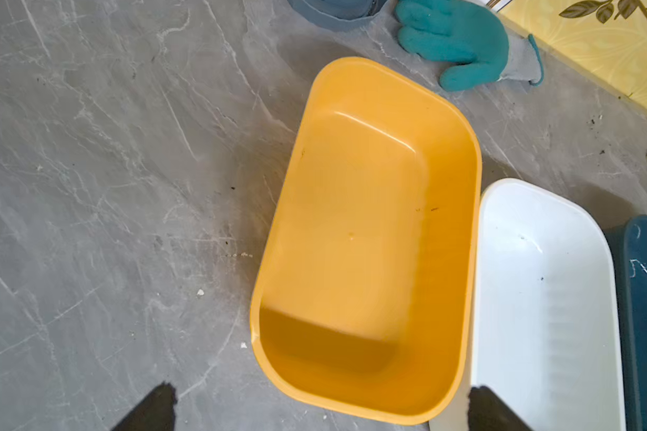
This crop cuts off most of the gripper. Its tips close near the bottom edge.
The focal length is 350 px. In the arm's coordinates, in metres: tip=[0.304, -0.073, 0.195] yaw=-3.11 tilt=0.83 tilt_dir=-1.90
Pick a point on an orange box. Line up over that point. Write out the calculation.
Orange box: pixel (365, 238)
Spot straight below the gripper: (226, 350)
Gap right in the picture ~ 0.117 m
Gap up in the picture ~ 0.087 m
Picture right, in the arm's axes = (cos(yaw), sin(yaw)) = (cos(-3.11), sin(-3.11)) = (-1.000, -0.032)
Picture up, in the arm's axes = (-sin(yaw), cos(yaw)) = (0.032, -1.000)
Move = gap right * picture right + gap up * picture up = 0.117 * (-1.000, -0.032) + 0.087 * (0.032, -1.000) = (-0.114, -0.091) m
Target = tip + move = (0.304, -0.073) + (-0.114, -0.091) = (0.190, -0.164) m
Length of the move = sqrt((-0.114)**2 + (-0.091)**2) = 0.146 m
Lined up before moving (within 0.02 m)? 0.146 >= 0.02, so no
